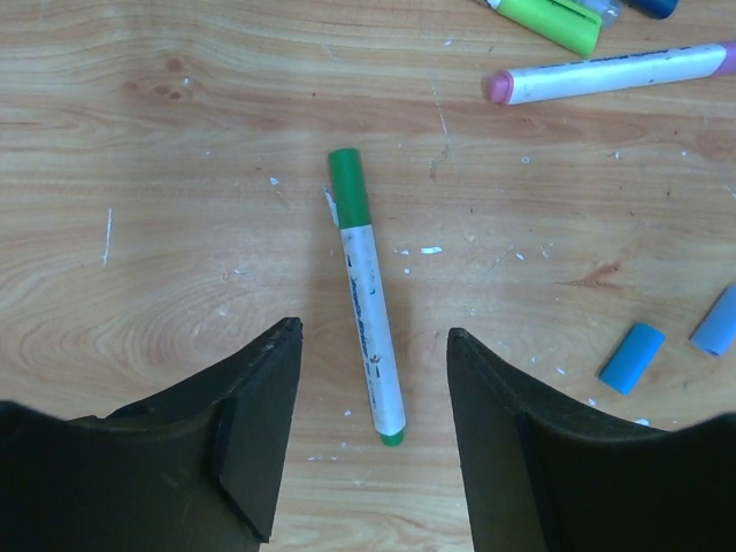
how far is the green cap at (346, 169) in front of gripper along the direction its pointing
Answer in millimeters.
63 mm
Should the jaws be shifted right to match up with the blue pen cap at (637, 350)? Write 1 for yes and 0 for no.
1
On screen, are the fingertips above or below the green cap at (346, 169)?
Below
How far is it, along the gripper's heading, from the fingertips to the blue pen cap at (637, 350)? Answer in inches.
0.8 in
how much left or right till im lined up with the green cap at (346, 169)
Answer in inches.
Left 0.5 in
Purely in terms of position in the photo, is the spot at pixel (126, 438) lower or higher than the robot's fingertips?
Lower
